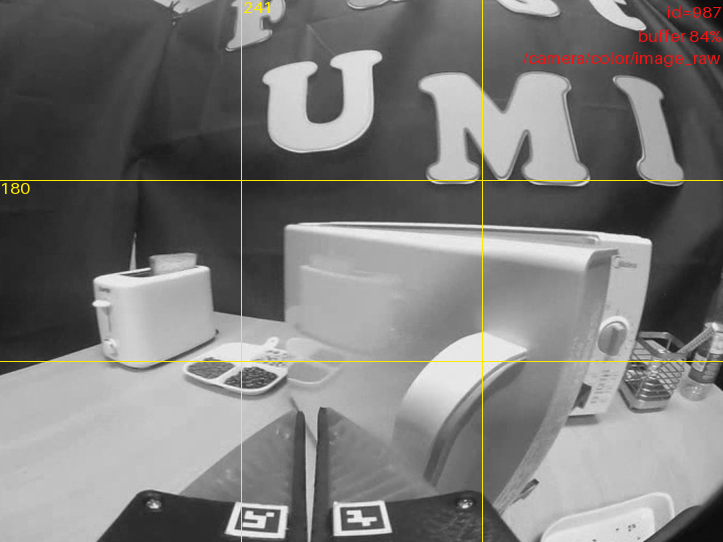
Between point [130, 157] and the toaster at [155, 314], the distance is 71 centimeters.
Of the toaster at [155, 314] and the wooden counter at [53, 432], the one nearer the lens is the wooden counter.
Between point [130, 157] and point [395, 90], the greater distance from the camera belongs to point [130, 157].
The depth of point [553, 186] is 58 centimeters.
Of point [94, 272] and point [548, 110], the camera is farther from point [94, 272].
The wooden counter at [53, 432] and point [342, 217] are 68 centimeters apart.
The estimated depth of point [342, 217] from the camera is 73 centimeters.
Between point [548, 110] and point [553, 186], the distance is 19 centimeters.
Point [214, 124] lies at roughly 79 centimeters from the camera.
